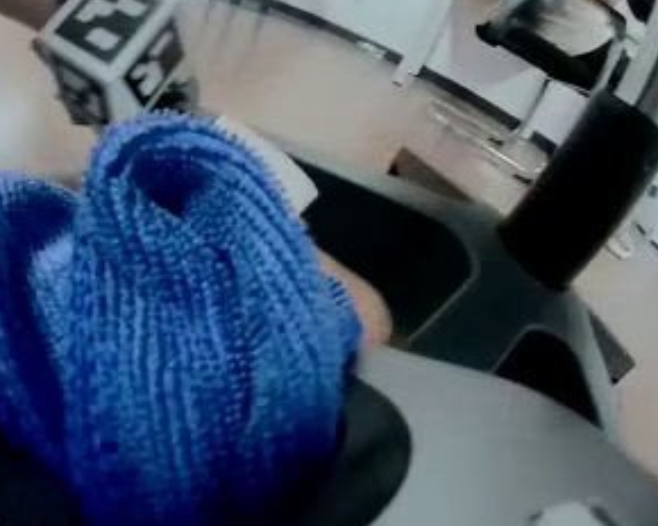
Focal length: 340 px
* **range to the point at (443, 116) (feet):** 4.6
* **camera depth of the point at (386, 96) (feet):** 4.2
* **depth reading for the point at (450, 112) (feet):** 5.0
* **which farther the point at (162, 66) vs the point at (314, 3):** point at (314, 3)
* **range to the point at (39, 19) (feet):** 0.4
